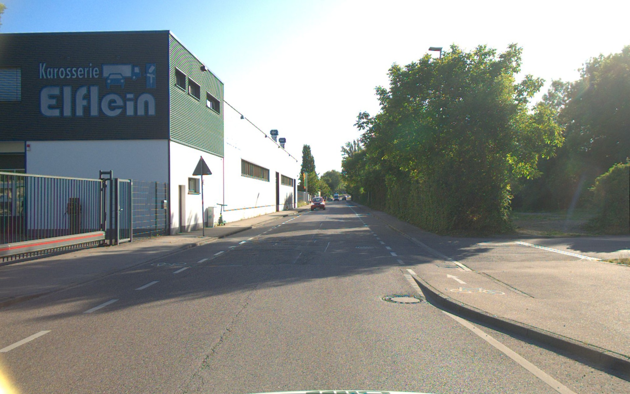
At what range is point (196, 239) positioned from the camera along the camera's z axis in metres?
21.1

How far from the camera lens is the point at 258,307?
7.65 metres

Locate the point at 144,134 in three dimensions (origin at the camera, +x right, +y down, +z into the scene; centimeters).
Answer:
(-741, -237, 2237)

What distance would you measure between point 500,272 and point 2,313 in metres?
9.18

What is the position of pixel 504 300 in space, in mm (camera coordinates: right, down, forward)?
(2761, 1527, 7921)

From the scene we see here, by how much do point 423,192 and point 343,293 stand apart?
20.6 meters

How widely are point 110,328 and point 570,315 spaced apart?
5.88 m

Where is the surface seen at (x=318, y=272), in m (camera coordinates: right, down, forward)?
(-0.03, 1.62, 11.42)

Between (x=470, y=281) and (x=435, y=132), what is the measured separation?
14601 mm

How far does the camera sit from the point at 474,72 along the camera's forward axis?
2386 centimetres

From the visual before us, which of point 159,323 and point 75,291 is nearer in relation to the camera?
point 159,323

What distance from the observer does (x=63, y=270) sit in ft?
39.1

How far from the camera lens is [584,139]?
61.7 m

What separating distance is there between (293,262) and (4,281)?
6.13m

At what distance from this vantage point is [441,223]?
24122 mm

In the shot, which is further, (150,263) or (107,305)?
(150,263)

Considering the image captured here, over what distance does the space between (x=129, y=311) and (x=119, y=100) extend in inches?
660

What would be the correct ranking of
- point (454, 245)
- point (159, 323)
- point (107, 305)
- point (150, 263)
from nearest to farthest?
point (159, 323) < point (107, 305) < point (150, 263) < point (454, 245)

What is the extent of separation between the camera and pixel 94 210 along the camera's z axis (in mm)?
22476

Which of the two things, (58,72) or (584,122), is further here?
(584,122)

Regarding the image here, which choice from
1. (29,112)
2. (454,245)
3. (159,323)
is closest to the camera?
(159,323)

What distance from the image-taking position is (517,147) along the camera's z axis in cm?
2186

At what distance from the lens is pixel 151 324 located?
673 centimetres
